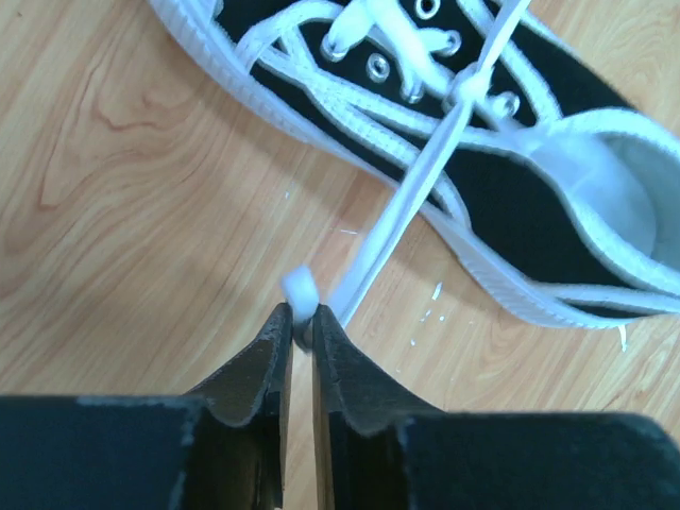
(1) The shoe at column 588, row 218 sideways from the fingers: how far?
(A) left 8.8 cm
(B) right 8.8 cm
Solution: (B) right 8.8 cm
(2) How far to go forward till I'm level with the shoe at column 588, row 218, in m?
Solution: 0.018 m
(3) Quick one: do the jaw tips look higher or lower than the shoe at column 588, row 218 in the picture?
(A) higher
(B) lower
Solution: (B) lower
